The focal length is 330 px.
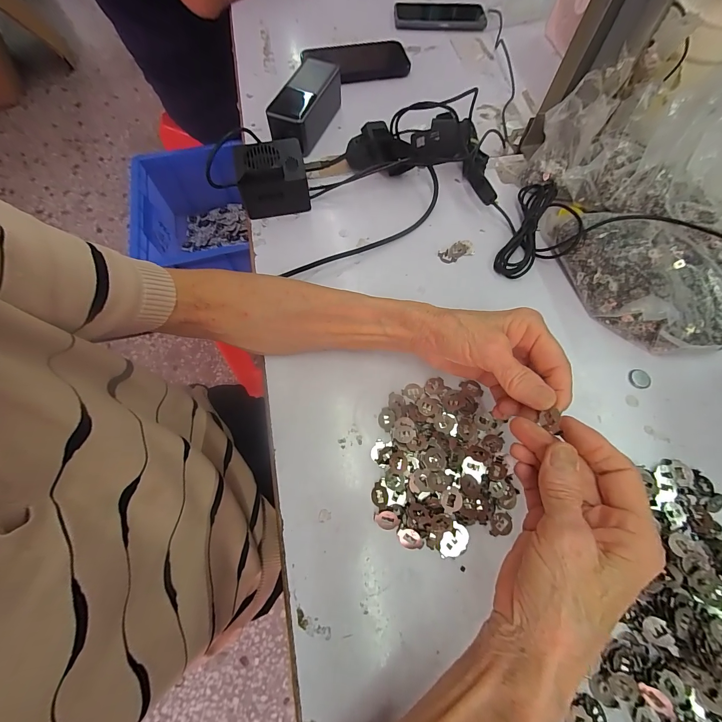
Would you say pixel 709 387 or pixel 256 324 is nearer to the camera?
pixel 256 324

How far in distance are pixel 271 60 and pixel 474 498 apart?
71.1 centimetres

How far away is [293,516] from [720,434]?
390 mm

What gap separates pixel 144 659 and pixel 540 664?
0.824 feet

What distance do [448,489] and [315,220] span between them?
0.328 m

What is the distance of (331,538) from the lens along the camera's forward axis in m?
0.259

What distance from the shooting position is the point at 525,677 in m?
0.156

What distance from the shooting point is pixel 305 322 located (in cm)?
28.8

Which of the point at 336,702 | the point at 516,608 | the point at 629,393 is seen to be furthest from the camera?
the point at 629,393

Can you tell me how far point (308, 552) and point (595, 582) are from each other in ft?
0.615

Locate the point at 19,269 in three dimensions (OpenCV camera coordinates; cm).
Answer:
(-18.9, -5.1, 18.0)

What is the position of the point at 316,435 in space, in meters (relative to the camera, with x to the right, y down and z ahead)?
(-0.040, 0.067, 0.292)

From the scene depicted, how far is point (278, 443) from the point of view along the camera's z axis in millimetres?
286

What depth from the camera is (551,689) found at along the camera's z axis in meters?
0.150

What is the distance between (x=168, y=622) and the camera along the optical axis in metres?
0.255

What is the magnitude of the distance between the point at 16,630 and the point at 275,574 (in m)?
0.289

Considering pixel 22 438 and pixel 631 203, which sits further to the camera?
pixel 631 203

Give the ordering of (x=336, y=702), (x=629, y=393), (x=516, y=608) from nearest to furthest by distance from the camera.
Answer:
(x=516, y=608), (x=336, y=702), (x=629, y=393)

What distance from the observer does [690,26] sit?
1.004ft

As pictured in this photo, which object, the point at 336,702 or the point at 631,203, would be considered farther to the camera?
the point at 631,203

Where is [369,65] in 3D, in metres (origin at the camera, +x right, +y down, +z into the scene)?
(0.014, -0.486, 0.535)

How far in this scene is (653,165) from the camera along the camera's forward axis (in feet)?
1.102

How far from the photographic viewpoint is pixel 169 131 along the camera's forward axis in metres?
0.989
